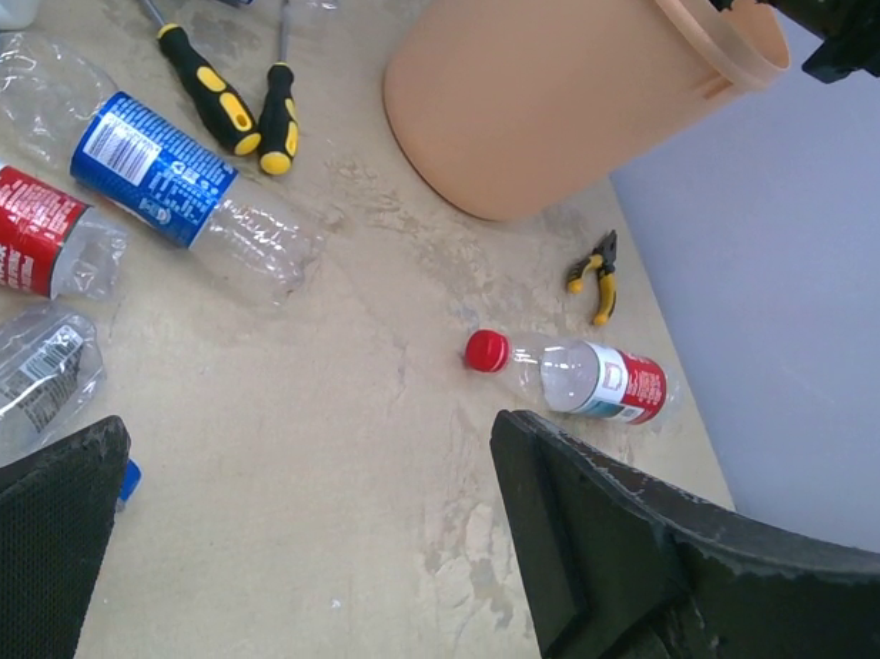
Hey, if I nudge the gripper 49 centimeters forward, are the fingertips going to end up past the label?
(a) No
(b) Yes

(b) Yes

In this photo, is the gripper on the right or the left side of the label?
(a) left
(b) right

(b) right

